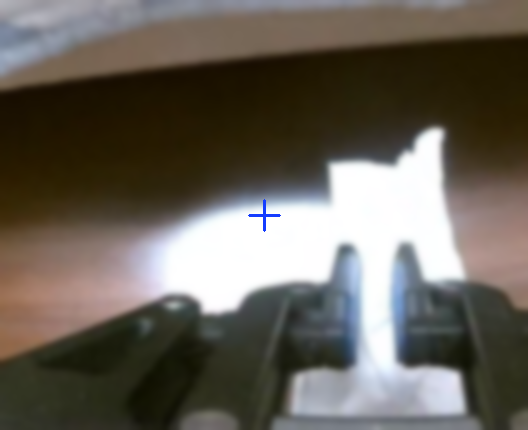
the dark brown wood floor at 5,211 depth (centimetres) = 47.0
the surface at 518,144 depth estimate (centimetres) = 42.7
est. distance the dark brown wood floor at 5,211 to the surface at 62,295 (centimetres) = 9.4
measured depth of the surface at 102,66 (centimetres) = 30.4
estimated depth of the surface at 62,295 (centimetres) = 44.9
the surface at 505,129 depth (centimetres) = 43.0
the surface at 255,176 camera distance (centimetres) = 44.8
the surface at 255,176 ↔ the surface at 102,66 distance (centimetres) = 17.4
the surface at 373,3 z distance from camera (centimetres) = 25.4
